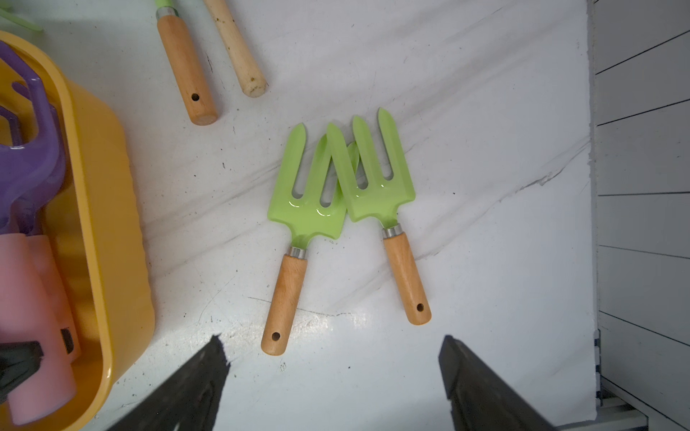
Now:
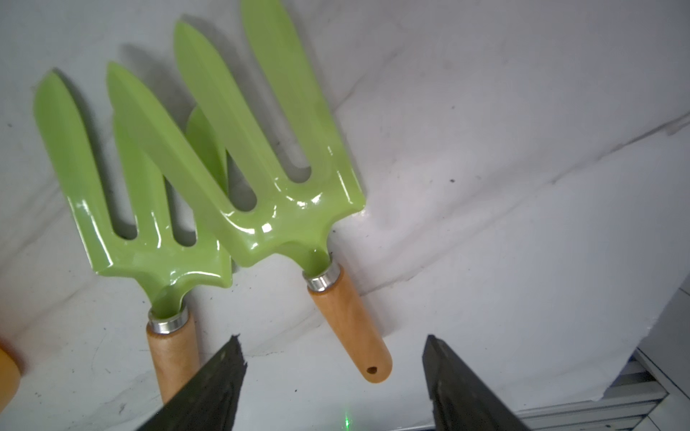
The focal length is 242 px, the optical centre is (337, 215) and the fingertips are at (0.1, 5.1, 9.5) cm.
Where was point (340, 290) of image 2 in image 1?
[401, 239]
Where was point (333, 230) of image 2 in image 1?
[398, 212]
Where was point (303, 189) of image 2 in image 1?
[388, 184]
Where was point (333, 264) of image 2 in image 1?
[398, 226]
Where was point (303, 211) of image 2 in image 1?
[386, 194]
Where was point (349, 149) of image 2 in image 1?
[408, 171]
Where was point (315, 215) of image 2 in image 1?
[392, 198]
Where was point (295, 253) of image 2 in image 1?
[380, 217]
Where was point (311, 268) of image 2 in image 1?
[386, 227]
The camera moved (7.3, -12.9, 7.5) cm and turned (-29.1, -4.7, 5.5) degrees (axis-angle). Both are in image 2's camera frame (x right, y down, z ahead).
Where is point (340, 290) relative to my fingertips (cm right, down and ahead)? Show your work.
Match in image 1: (401, 239)
Lens distortion: small
Corrected for the turn = (401, 239) rotated by (29.1, 4.7, -5.5) degrees = (426, 101)
Disparity in y = 101 − 290 = -189 px
Pixels from centre = 101 − 215 = -114 px
Depth = (focal length × move down − pixels from centre × move ahead) / disparity = (242 × (-12.9) − (-114) × 7.5) / (-189) = (-3121.8 − (-855)) / (-189) = -2266.8 / (-189) = 12.0 cm
Right of the camera ≈ 0.2 cm
Down from the camera ≈ 3.5 cm
Offset = (right, down, depth) − fingertips = (0.2, 3.5, 12.0) − (0.1, 5.1, 9.5) = (0.1, -1.6, 2.5) cm
Between the fingers? no
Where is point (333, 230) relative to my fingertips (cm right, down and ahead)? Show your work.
Match in image 1: (398, 212)
Lens distortion: small
Corrected for the turn = (398, 212) rotated by (29.1, 4.7, -5.5) degrees = (424, 66)
Disparity in y = 66 − 230 = -164 px
Pixels from centre = 66 − 215 = -149 px
Depth = (focal length × move down − pixels from centre × move ahead) / disparity = (242 × (-12.9) − (-149) × 7.5) / (-164) = (-3121.8 − (-1117.5)) / (-164) = -2004.3 / (-164) = 12.2 cm
Right of the camera = (x − centre x) × depth / focal length = (333 − 337) × 12.2 / 242 = -0.2 cm
Down from the camera = (y − centre y) × depth / focal length = (230 − 215) × 12.2 / 242 = 0.8 cm
Offset = (right, down, depth) − fingertips = (-0.2, 0.8, 12.2) − (0.1, 5.1, 9.5) = (-0.3, -4.3, 2.7) cm
Between the fingers? no
